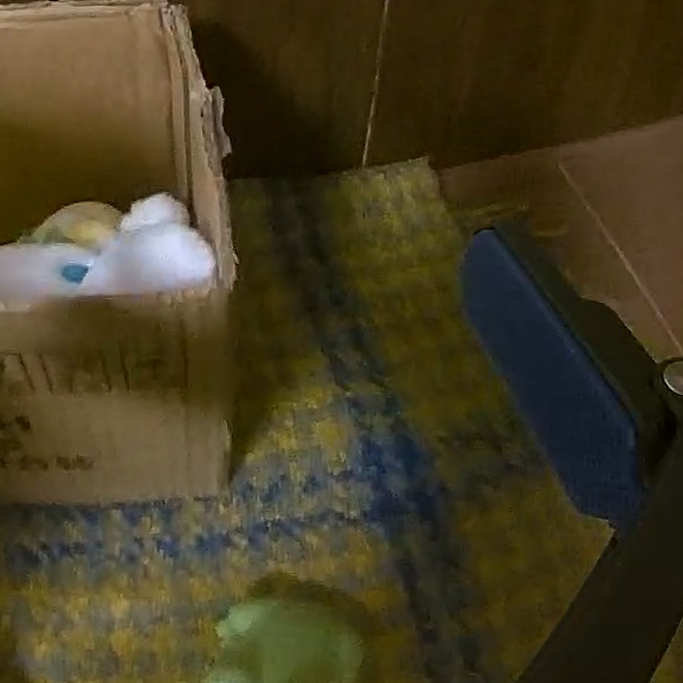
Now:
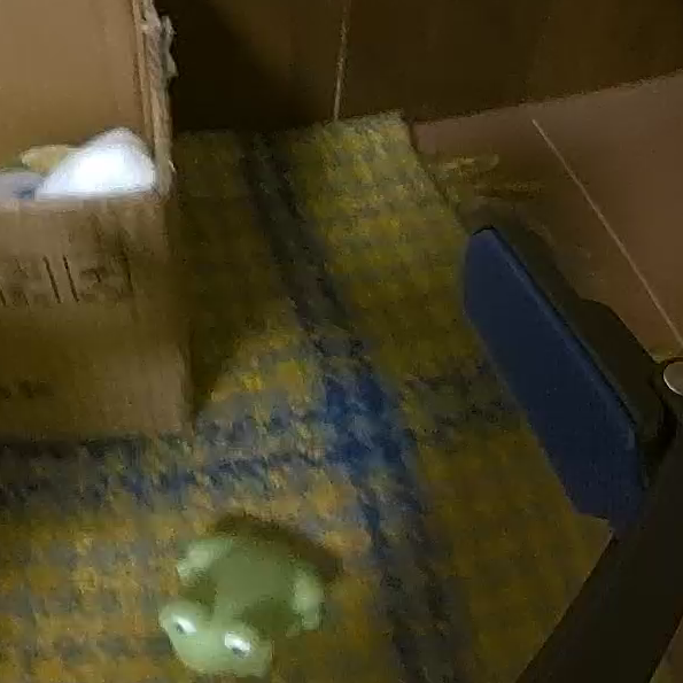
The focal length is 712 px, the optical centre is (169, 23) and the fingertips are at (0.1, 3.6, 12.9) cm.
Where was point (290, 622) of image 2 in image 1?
[331, 680]
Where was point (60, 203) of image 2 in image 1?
[117, 295]
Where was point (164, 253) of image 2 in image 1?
[222, 337]
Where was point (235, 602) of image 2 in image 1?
[280, 668]
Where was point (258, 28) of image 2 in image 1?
[290, 73]
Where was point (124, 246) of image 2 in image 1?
[184, 339]
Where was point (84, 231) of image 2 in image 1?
[143, 325]
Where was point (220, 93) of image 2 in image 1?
[248, 138]
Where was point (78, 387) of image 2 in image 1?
[116, 455]
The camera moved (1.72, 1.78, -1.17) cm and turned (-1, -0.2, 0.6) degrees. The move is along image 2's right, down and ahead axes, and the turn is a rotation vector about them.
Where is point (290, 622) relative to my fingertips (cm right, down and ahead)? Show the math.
Same point in image 1: (331, 680)
Lens distortion: too large to triangulate
Depth ≈ 16.6 cm
Right of the camera ≈ 3.9 cm
Down from the camera ≈ 19.4 cm
From the fingertips = (right, down, depth) - fingertips = (3.9, 19.4, 16.6) - (0.1, 3.6, 12.9) = (3.8, 15.8, 3.7) cm
Between the fingers? no
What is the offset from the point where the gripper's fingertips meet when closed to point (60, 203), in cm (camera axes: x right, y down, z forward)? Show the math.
Same point in image 1: (117, 295)
Lens distortion: too large to triangulate
Depth ≈ 17.2 cm
Right of the camera ≈ -2.7 cm
Down from the camera ≈ 4.5 cm
From the fingertips = (right, down, depth) - fingertips = (-2.7, 4.5, 17.2) - (0.1, 3.6, 12.9) = (-2.8, 0.9, 4.3) cm
Between the fingers? no
